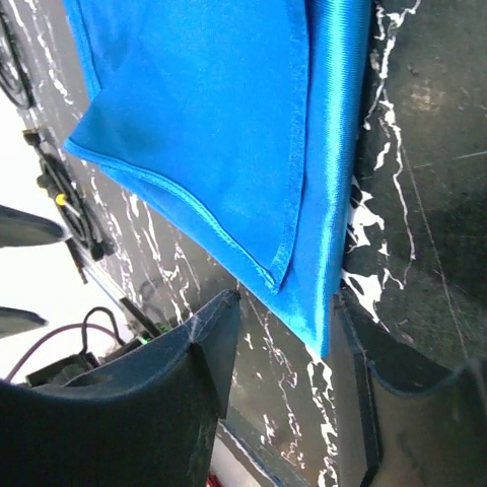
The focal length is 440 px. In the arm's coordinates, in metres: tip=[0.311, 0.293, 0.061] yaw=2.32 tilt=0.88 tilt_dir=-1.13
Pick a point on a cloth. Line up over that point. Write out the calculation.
Cloth: at (218, 126)
Going straight down, the gripper lands at: (369, 247)
Error right in the picture ≈ -0.093 m
Error up in the picture ≈ 0.024 m
Picture right, in the arm's axes = (cos(yaw), sin(yaw)) = (cos(2.32), sin(2.32)) = (-0.681, 0.732)
Picture up, in the arm's axes = (-sin(yaw), cos(yaw)) = (-0.732, -0.681)
Move = error right * picture right + error up * picture up = -0.093 * (-0.681, 0.732) + 0.024 * (-0.732, -0.681) = (0.046, -0.084) m
Goal = tip + move = (0.311, 0.293) + (0.046, -0.084) = (0.357, 0.209) m
Distance to move = sqrt(0.046^2 + (-0.084)^2) = 0.096 m
Lined up before moving (within 0.02 m)? 0.096 >= 0.02, so no
